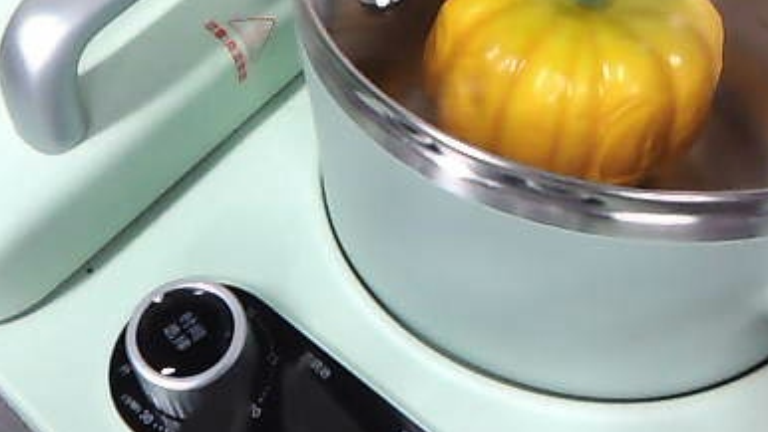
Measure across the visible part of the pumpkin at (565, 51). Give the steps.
Actual span ≈ 7.7 cm
Edge pixels: (434, 23), (716, 83)
Span in pixels = sqrt((716 - 434)^2 + (83 - 23)^2) = 288 px
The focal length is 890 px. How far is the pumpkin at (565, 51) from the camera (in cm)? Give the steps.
Distance = focal length * actual span / span in pixels = 890 * 7.7 / 288 = 23.8 cm
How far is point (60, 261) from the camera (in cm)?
26.8
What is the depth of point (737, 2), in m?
0.253
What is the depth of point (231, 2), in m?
0.287
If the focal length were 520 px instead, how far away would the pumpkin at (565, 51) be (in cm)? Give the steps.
Distance = focal length * actual span / span in pixels = 520 * 7.7 / 288 = 13.9 cm
